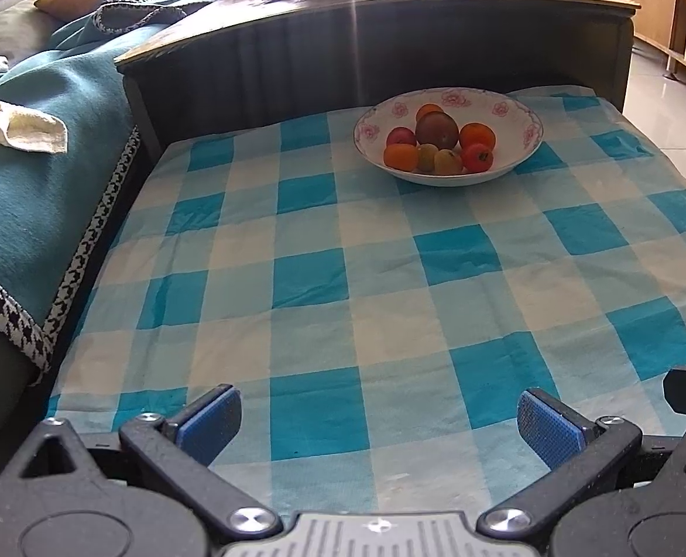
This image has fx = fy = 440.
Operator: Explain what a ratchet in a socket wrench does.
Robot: It lets the handle swing back without turning the fastener the other way.
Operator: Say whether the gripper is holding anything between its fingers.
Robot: No, there is nothing between the gripper's fingers.
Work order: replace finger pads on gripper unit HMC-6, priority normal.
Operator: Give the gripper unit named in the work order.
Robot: The gripper unit is HMC-6.
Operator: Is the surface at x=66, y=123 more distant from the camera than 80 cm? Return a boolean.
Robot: False
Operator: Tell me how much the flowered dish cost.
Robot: I can't tell its price from the photo.
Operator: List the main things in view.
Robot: Bowl, fruit, checked cloth, teal fabric, gripper fingers
